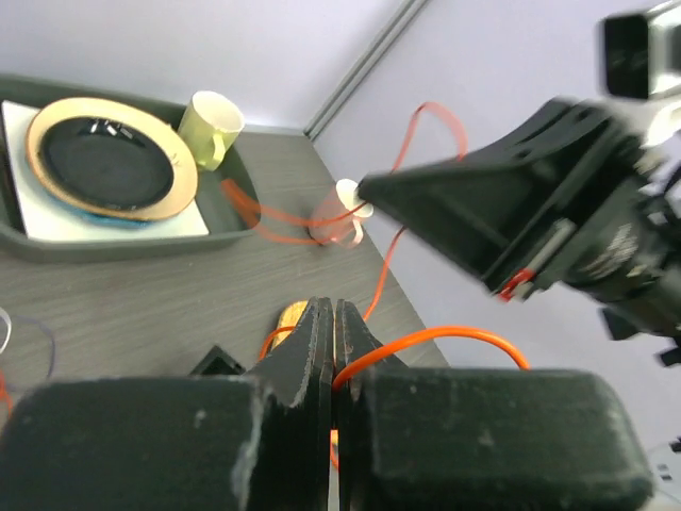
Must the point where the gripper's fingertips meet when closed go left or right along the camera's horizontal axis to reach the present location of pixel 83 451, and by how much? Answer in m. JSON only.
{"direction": "left", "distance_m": 0.016}

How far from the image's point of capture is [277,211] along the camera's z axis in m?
0.755

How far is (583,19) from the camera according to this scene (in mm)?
640

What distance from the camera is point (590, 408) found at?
3.3cm

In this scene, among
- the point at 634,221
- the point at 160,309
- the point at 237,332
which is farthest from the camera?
the point at 237,332

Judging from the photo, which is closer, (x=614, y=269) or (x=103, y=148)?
(x=614, y=269)

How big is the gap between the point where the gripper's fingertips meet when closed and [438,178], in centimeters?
9.3

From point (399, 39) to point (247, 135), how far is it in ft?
1.191

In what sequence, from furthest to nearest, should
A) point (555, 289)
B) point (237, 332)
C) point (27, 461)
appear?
1. point (555, 289)
2. point (237, 332)
3. point (27, 461)

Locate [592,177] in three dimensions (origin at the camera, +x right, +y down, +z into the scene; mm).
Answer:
(115, -37, 190)

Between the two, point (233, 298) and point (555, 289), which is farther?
point (555, 289)

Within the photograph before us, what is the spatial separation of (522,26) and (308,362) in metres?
0.798

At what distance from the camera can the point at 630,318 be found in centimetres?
23.8

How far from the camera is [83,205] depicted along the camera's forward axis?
0.467 metres

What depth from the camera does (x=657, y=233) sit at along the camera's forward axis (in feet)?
0.684

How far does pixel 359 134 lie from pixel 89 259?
0.623 metres

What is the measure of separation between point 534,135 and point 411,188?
0.232ft

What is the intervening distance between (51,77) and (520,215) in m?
0.636

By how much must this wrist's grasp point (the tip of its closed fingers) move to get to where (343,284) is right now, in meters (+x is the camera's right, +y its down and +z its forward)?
(0.006, 0.031, 0.611)

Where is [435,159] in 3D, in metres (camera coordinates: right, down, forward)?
(0.187, -0.196, 0.829)

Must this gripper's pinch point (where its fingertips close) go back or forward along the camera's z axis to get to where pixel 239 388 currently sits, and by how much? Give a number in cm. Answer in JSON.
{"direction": "back", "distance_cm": 11.5}

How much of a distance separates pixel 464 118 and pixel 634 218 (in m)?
0.635

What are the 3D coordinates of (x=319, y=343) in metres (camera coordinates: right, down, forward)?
(-0.005, 0.020, 0.100)

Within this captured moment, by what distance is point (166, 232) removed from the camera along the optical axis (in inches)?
21.12

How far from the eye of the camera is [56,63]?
1.799ft

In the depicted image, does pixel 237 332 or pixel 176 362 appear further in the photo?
pixel 237 332

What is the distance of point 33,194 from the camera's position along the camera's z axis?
46.6 centimetres
